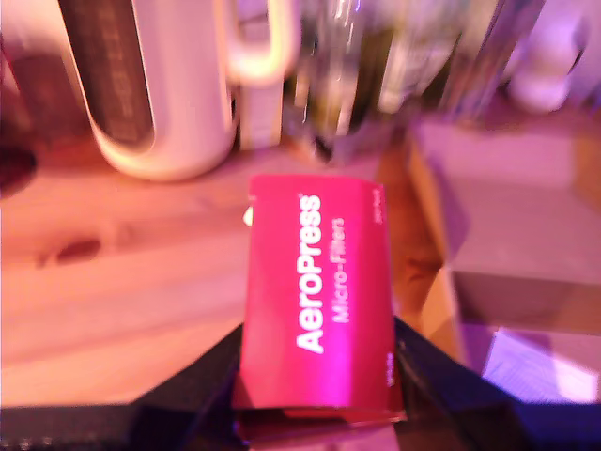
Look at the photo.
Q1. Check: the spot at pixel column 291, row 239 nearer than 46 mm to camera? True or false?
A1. false

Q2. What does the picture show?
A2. A red AeroPress Micro-Filters box is held above a wooden surface, with a white jug-like container, blurry bottles and an open cardboard box behind it.

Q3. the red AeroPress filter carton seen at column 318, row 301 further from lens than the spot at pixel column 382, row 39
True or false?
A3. false

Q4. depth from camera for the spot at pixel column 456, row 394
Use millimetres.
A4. Close to 79 mm.

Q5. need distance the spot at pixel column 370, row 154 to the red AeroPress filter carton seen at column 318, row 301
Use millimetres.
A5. Somewhere around 445 mm.

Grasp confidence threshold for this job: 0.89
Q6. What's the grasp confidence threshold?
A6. 0.89

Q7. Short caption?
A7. Gripper with AeroPress filter box

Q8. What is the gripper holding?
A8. It is holding a red AeroPress Micro-Filters box.

